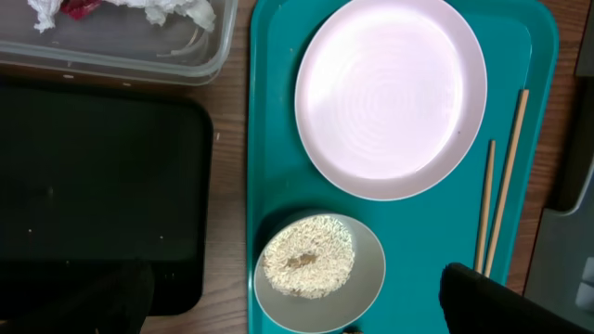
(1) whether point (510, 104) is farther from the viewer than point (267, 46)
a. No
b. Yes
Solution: b
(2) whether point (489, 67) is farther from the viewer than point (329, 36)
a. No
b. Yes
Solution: b
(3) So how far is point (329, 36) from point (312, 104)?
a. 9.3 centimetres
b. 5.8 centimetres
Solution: b
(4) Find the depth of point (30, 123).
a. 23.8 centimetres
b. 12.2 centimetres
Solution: a
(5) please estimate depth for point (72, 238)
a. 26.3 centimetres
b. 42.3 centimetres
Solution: a
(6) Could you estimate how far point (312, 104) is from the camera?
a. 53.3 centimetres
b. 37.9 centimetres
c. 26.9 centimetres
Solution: c
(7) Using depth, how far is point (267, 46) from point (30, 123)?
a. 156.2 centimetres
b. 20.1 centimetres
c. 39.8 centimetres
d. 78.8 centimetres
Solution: b
